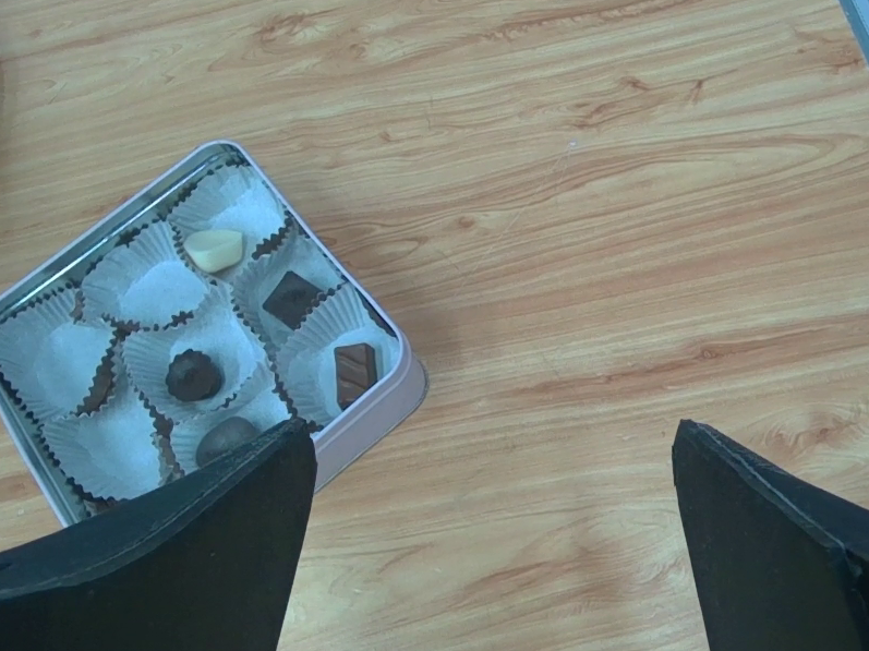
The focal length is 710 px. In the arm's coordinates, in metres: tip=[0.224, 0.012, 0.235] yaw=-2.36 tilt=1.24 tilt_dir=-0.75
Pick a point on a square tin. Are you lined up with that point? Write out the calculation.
Square tin: at (402, 398)
Spot straight below the gripper: (539, 543)
Offset right in the picture ~ -0.068 m
Offset up in the picture ~ 0.070 m
Picture right, in the arm's axes = (cos(yaw), sin(yaw)) = (cos(-2.36), sin(-2.36)) = (-0.710, -0.704)
Picture up, in the arm's axes = (-sin(yaw), cos(yaw)) = (0.704, -0.710)
Move = offset right * picture right + offset up * picture up = -0.068 * (-0.710, -0.704) + 0.070 * (0.704, -0.710) = (0.098, -0.002) m
Target = tip + move = (0.224, 0.012) + (0.098, -0.002) = (0.322, 0.010) m
Length of the move = sqrt(0.098**2 + (-0.002)**2) = 0.098 m
Lined up (within 0.02 m)? 0.098 >= 0.02, so no
